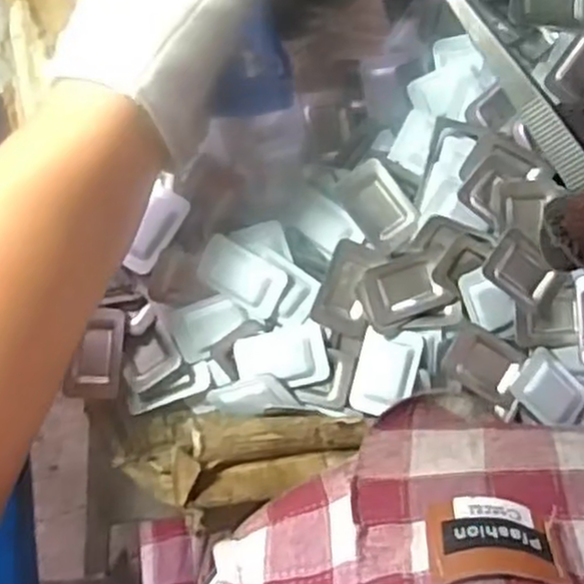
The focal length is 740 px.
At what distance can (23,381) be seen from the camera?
0.29 m

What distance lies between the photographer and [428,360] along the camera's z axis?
1.112 ft

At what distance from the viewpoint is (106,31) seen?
0.25m

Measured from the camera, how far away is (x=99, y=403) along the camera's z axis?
1.149 ft

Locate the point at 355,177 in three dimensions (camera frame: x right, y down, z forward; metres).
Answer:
(0.030, -0.053, 0.330)

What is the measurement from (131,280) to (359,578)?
0.17m

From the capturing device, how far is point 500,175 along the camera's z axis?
12.70 inches

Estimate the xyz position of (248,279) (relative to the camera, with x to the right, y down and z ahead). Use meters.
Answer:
(-0.018, -0.007, 0.331)

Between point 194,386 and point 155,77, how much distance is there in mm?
158

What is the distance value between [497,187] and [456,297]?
53 mm

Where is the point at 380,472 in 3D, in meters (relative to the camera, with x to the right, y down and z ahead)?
(0.035, 0.067, 0.288)

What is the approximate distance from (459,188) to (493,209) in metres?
0.02

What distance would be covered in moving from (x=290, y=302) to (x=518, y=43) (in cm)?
16.1

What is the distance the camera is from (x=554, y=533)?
0.807ft

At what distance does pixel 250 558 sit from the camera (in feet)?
0.89

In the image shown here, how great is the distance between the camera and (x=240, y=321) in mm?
345

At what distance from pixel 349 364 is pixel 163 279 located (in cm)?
9.3

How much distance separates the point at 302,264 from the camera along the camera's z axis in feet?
1.12
